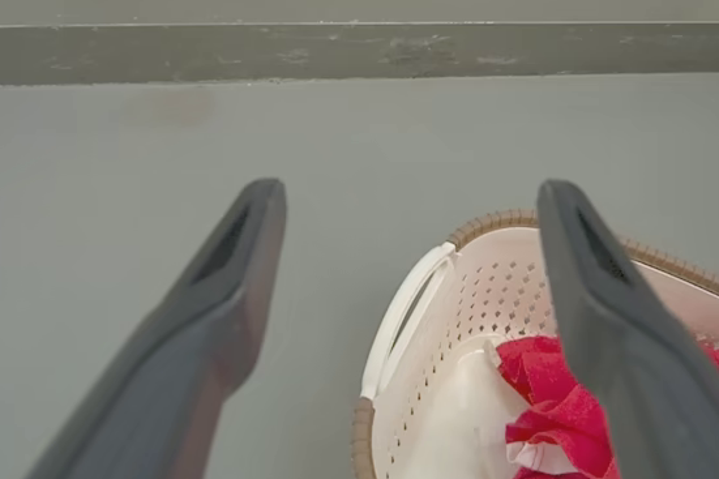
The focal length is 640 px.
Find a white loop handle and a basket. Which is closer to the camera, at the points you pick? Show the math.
White loop handle: at (393, 324), depth ~ 35.8 cm
Basket: at (474, 300), depth ~ 46.6 cm
Depths: 35.8 < 46.6
Closer to the camera: white loop handle
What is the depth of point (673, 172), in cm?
64.5
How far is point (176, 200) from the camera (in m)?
0.589
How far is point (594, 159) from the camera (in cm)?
64.9
